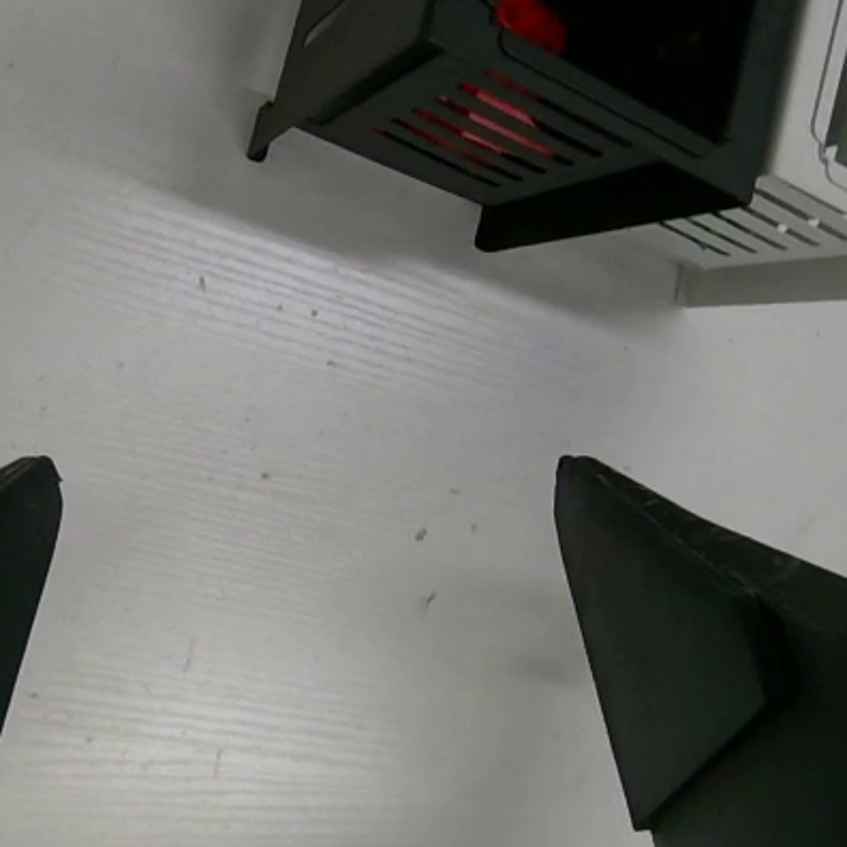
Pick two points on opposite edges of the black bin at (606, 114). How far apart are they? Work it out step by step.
True span: about 14.8 cm
Opposite edges: (289, 54), (786, 54)
Span in the image = 786 - 289 = 497 px
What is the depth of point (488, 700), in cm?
35.3
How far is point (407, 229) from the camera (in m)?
0.329
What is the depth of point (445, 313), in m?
0.337
